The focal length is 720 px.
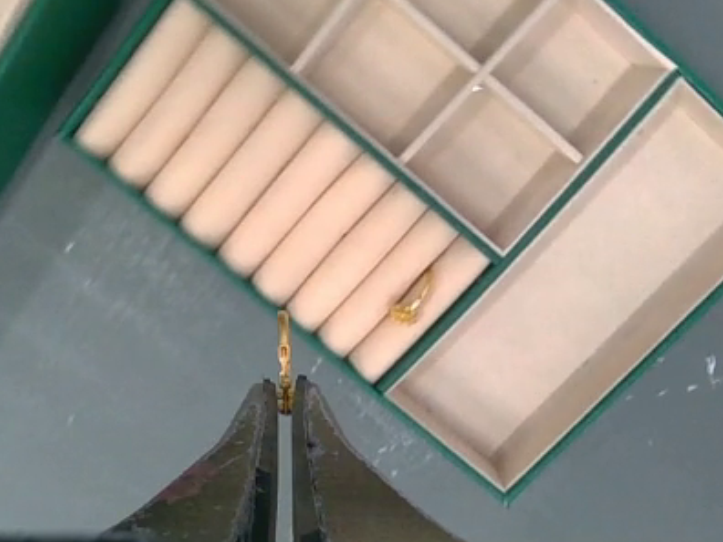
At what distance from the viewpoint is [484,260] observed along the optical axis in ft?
0.846

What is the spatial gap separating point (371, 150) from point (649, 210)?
0.352ft

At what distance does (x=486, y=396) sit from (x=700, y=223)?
0.102m

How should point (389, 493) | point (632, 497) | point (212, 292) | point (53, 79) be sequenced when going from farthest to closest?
1. point (632, 497)
2. point (212, 292)
3. point (53, 79)
4. point (389, 493)

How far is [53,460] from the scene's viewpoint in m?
0.292

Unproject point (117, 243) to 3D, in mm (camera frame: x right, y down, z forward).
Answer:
(-95, -11, 274)

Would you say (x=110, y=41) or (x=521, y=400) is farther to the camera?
(x=521, y=400)

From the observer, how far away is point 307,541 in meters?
0.070

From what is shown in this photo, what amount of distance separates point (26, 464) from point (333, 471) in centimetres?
24.8

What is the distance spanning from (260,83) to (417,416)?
135 millimetres

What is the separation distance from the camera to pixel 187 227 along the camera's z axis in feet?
0.834

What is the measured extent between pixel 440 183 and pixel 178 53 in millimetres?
104

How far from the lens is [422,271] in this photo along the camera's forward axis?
26.0cm

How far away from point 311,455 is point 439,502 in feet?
0.713

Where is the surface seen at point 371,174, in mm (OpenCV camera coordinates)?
(3, -34, 253)

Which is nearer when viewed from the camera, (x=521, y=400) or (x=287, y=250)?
(x=287, y=250)

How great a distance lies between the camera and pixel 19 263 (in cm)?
27.4

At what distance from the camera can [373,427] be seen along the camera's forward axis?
293mm

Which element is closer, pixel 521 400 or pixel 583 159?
pixel 583 159

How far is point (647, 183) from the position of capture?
27.1 centimetres

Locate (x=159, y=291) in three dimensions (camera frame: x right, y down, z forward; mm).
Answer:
(-80, 8, 278)

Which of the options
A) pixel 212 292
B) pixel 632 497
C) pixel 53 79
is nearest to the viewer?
pixel 53 79

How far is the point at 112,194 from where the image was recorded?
0.885 feet
